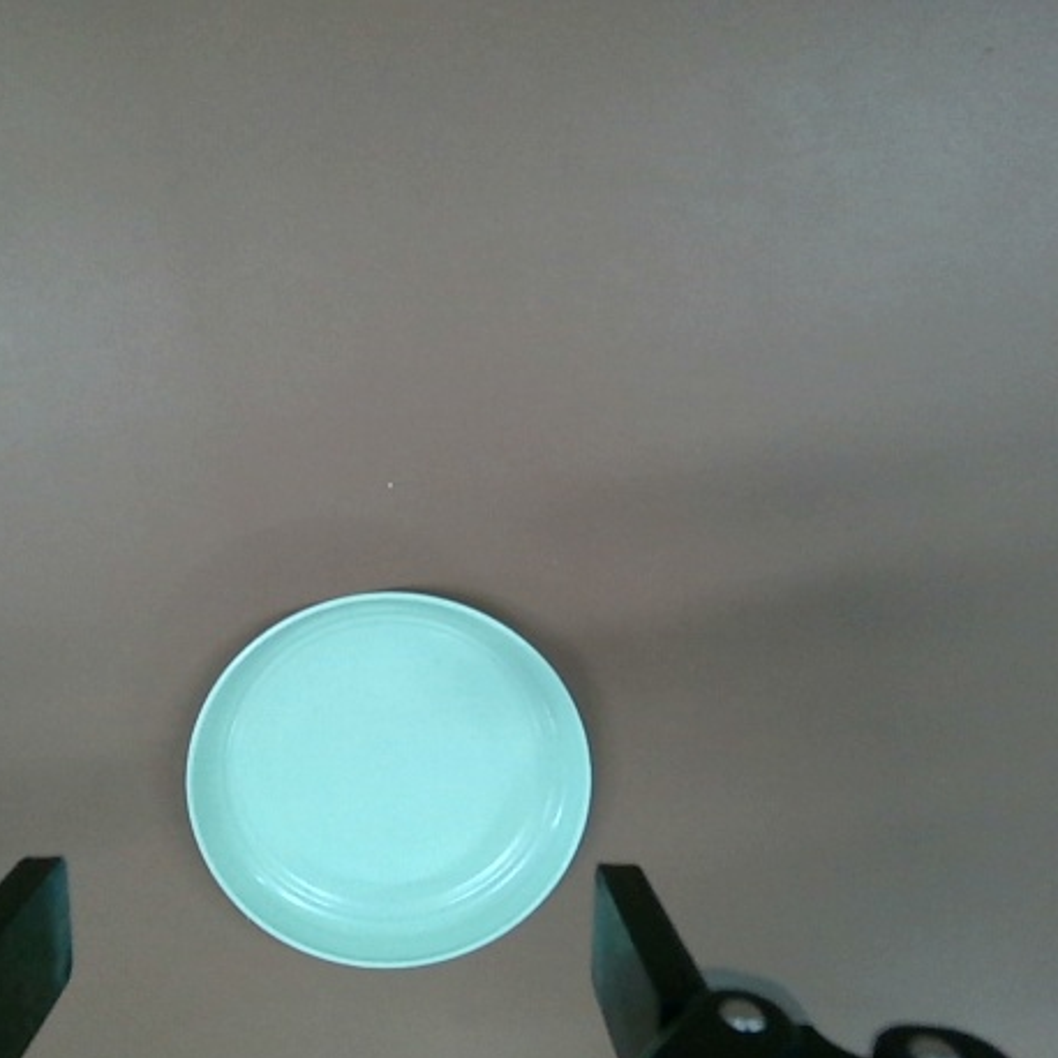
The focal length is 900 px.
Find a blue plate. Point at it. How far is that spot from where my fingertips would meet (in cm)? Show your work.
Where the fingertips would meet: pixel (339, 883), depth ≈ 16.4 cm
Blue plate: pixel (389, 775), depth ≈ 45.8 cm
Ahead = object depth - fingertip depth = 45.8 - 16.4 = 29.4 cm
Right of the fingertips ≈ 0.6 cm
Down from the fingertips ≈ 5.1 cm
Total distance = √(ahead² + right² + down²) = √(29.4² + 0.6² + 5.1²) = 29.8 cm
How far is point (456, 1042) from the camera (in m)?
0.495
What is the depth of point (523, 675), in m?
0.443
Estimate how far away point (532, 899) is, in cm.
45.0
